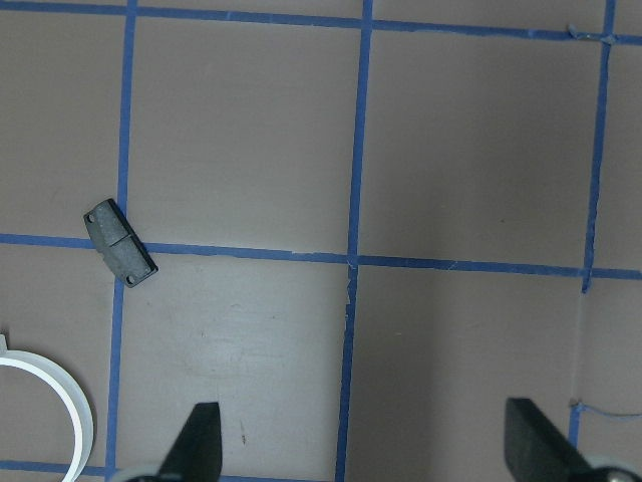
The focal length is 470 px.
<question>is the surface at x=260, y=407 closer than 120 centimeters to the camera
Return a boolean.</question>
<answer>True</answer>
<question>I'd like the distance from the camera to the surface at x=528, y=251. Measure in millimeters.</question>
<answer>Close to 481 millimeters.</answer>
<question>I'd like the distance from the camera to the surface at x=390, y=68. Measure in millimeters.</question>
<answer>It's about 475 millimeters away.</answer>
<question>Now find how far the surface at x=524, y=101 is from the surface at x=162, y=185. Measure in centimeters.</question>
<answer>~38.1 centimeters</answer>
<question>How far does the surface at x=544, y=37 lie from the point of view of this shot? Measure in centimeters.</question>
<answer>The camera is 47.3 centimeters from the surface at x=544, y=37.</answer>
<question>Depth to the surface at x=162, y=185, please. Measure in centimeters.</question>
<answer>47.9 centimeters, roughly.</answer>
